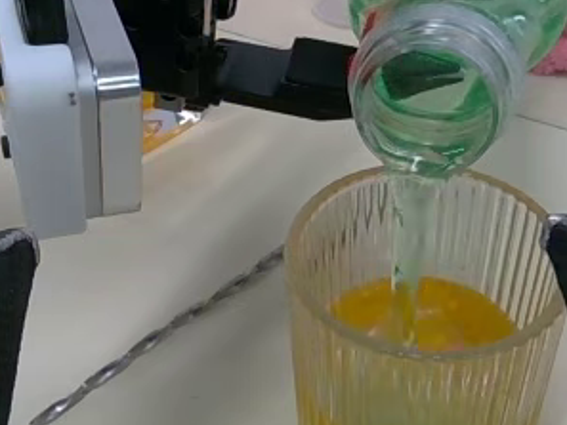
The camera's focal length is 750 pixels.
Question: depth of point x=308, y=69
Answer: 0.224 m.

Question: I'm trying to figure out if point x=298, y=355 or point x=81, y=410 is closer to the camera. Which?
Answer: Point x=298, y=355.

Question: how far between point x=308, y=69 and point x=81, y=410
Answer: 0.145 m.

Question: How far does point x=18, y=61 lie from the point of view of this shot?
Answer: 0.141 m.

